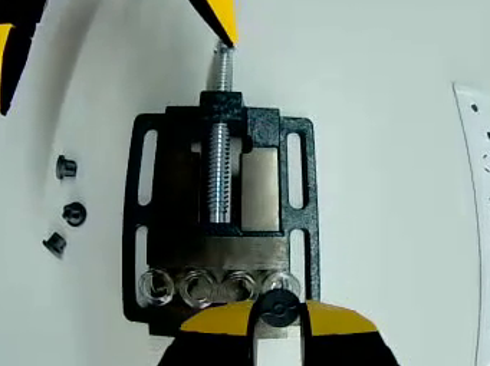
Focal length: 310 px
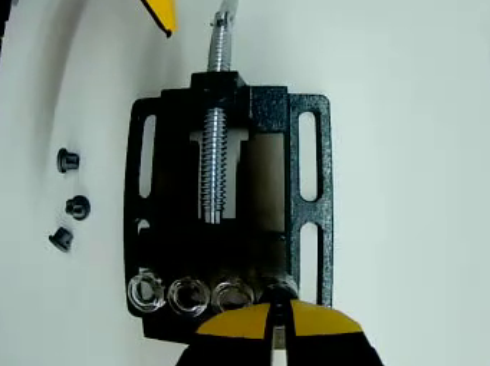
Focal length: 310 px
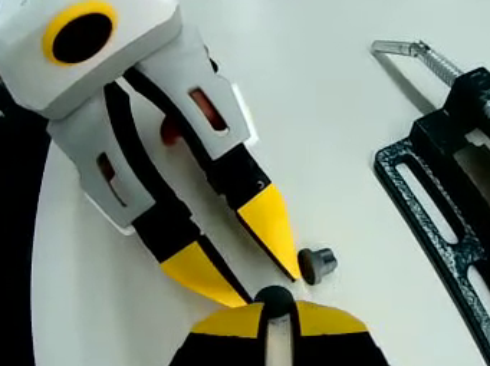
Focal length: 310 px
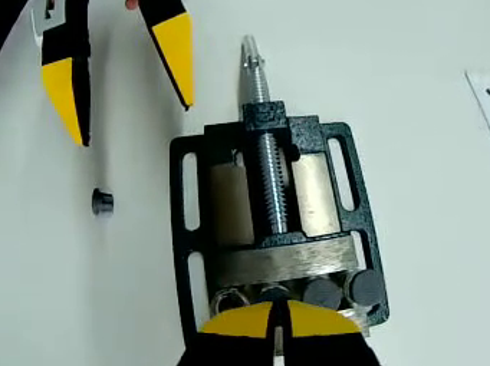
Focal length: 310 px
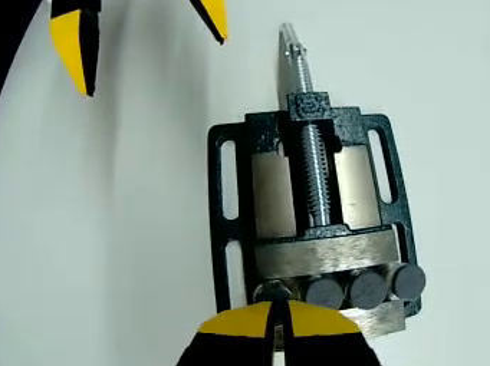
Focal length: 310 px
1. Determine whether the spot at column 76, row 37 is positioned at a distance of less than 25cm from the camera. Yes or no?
Yes.
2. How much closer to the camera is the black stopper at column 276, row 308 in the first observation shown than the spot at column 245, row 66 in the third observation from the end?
12.9cm.
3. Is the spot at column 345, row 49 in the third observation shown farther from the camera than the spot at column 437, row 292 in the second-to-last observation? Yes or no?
Yes.
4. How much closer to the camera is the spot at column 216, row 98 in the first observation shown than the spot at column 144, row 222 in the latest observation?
2.8cm.
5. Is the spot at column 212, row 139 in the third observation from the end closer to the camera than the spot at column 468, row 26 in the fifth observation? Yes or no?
Yes.
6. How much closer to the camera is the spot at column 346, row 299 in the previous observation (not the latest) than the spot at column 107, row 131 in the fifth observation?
9.6cm.
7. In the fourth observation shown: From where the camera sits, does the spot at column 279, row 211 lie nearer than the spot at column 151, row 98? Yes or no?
Yes.
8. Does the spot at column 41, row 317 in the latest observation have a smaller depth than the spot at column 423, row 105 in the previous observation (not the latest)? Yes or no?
Yes.
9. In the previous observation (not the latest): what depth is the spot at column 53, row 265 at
Approximately 20.0cm.
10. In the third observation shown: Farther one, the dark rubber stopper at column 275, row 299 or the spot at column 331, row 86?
The spot at column 331, row 86.
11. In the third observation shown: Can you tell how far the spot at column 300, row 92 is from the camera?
Approximately 21.5cm.
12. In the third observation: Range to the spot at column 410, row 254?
Approximately 13.4cm.
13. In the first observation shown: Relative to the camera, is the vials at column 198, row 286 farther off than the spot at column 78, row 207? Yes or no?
No.
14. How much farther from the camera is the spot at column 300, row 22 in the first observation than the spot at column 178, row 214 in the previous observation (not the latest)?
4.6cm.
